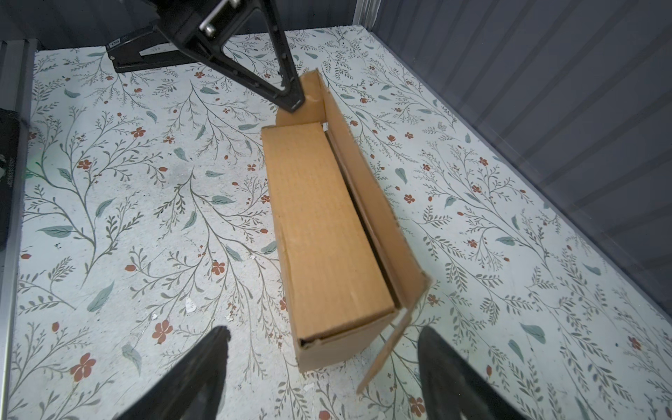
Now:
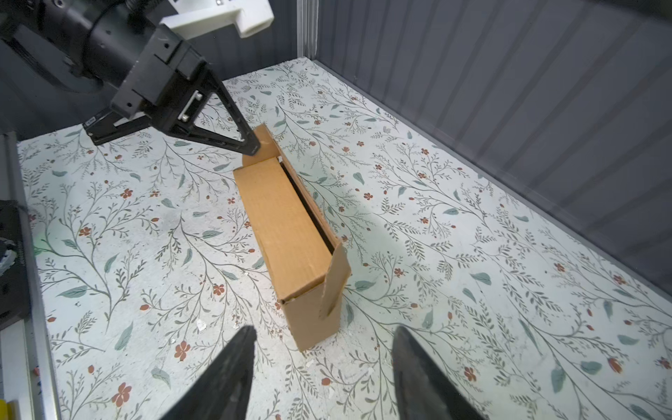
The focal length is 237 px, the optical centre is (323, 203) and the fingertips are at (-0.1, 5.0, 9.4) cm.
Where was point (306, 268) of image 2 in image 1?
[344, 297]
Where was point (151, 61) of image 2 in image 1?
out of view
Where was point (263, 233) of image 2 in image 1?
[288, 224]
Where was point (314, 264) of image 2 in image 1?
[358, 294]
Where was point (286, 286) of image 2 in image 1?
[312, 317]
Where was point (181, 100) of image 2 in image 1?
[208, 1]
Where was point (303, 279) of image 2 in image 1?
[338, 314]
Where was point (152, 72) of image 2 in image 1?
out of view
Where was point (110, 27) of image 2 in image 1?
out of view
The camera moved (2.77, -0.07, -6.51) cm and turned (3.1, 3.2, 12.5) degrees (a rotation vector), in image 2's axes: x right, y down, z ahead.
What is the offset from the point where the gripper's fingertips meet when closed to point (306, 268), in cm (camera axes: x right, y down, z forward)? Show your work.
Same point in image 1: (344, 297)
Lens distortion: small
Without the rotation = (344, 297) rotated by (-3.1, -3.2, -12.5) degrees = (353, 306)
Parallax in x = 353 - 306 = 47 px
Pixels from centre = 353 - 323 = 30 px
Depth = (focal length · move right - pixels from centre · move ahead) / parallax = (237 · 2.77 - 30 · (-6.51)) / 47 = (656.49 - (-195.3)) / 47 = 851.79 / 47 = 18.1 cm
Right of the camera ≈ -1.3 cm
Down from the camera ≈ 4.6 cm
From the fingertips = (right, down, depth) - fingertips = (-1.3, 4.6, 18.1) - (-0.1, 5.0, 9.4) = (-1.2, -0.4, 8.7) cm
Would the fingertips close on that exact spot? no
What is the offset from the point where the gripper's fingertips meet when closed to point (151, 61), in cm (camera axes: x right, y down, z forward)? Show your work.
Same point in image 1: out of view, so can't triangulate
Depth ≈ 16.1 cm
Right of the camera ≈ -11.7 cm
Down from the camera ≈ -9.1 cm
From the fingertips = (right, down, depth) - fingertips = (-11.7, -9.1, 16.1) - (-0.1, 5.0, 9.4) = (-11.6, -14.1, 6.7) cm
Would the fingertips close on that exact spot? no
